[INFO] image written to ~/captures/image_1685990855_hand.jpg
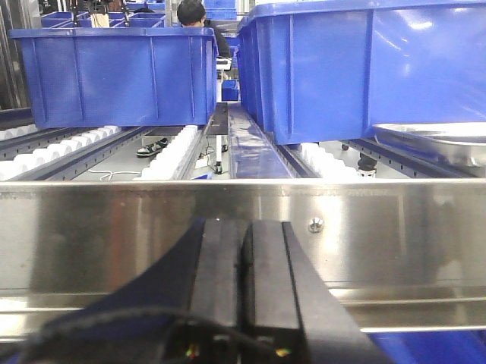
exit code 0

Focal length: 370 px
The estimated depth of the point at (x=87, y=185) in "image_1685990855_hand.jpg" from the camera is 21 cm.
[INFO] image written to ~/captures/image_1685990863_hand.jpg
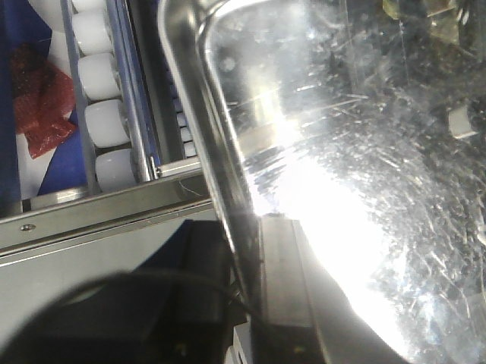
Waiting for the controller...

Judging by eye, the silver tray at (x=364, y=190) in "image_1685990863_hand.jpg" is 15 cm from the camera.
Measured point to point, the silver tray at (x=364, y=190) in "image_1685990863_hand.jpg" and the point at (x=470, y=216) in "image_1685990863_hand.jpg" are 5 cm apart.
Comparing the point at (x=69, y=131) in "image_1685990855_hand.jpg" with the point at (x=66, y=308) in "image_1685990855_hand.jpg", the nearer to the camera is the point at (x=66, y=308) in "image_1685990855_hand.jpg".
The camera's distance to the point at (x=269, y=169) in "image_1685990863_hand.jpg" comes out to 14 cm.
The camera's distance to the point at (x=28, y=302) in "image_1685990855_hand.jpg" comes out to 22 cm.
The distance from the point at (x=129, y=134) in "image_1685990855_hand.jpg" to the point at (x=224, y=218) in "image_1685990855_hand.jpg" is 53 cm.
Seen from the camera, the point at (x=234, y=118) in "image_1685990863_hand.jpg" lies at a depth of 14 cm.
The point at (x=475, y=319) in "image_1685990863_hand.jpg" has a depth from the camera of 15 cm.
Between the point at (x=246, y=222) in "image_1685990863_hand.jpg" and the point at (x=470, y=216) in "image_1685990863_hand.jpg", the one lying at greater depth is the point at (x=470, y=216) in "image_1685990863_hand.jpg".
